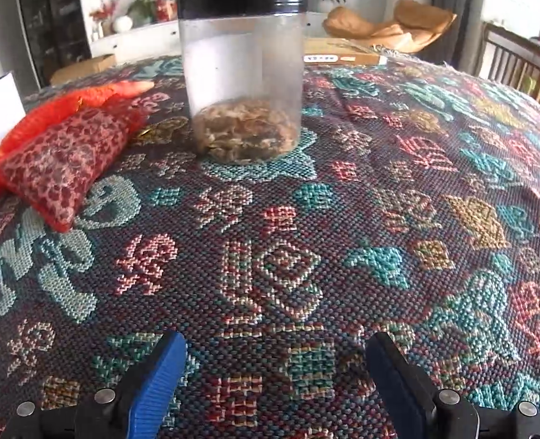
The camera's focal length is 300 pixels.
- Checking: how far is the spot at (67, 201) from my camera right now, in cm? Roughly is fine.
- Roughly 17 centimetres.
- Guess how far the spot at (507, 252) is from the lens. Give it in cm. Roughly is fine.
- Approximately 15 centimetres.
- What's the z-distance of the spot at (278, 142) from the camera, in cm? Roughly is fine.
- Roughly 20 centimetres from the viewpoint.
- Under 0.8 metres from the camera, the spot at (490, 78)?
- nope
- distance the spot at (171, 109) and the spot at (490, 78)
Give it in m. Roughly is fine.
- About 2.49 metres, straight-line.
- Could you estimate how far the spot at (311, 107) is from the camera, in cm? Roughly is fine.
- Depth: 28 centimetres.
